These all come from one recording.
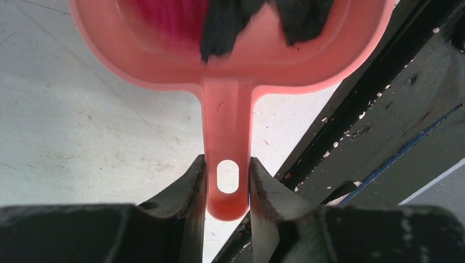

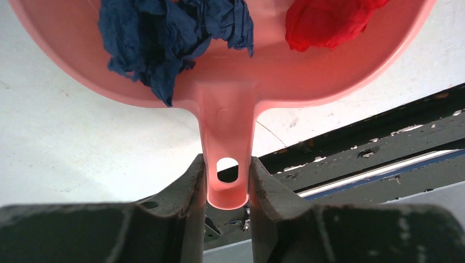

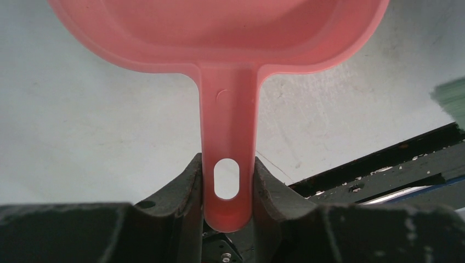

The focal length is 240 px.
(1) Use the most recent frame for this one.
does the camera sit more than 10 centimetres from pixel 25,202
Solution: yes
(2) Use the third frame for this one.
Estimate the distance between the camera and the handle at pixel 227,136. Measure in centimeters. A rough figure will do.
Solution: ~11 centimetres
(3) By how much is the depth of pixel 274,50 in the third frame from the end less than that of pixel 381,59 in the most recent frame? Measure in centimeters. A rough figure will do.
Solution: 8 centimetres
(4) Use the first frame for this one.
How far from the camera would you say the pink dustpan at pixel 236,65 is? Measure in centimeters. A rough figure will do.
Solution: ~12 centimetres
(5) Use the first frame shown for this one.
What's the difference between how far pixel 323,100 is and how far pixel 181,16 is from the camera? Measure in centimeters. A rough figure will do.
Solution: ~6 centimetres
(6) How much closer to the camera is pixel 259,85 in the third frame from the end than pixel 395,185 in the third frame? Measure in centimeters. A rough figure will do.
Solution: 17 centimetres
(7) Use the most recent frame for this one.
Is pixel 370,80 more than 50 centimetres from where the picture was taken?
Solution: no
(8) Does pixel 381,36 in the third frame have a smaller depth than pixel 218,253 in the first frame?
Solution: yes
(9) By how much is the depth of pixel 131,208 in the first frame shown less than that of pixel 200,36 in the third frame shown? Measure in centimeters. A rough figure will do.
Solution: 8 centimetres
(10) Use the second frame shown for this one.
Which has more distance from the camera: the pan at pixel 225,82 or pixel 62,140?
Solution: pixel 62,140
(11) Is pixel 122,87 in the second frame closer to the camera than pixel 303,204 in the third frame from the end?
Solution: no
